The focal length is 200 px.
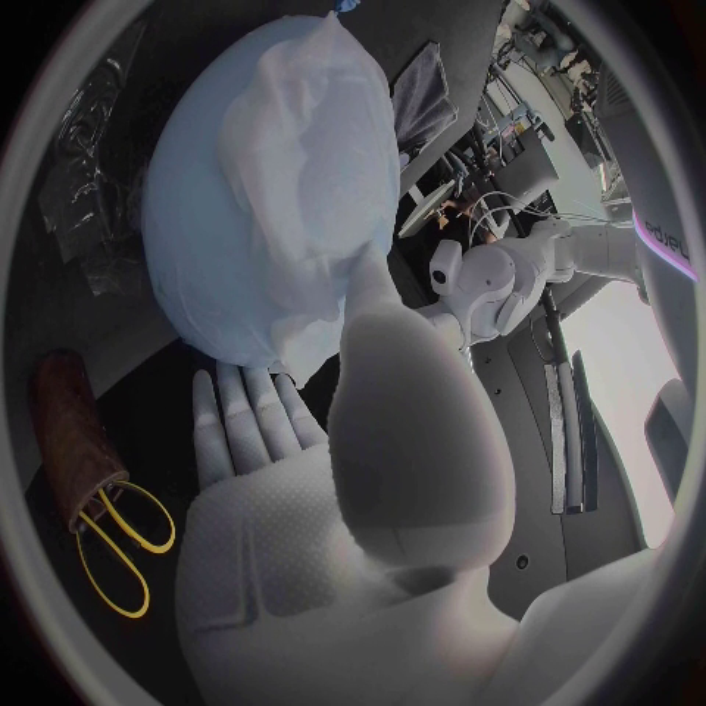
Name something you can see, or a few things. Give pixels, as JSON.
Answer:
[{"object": "brown tube", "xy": [66, 419]}]

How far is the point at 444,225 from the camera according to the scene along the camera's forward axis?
204.7 centimetres
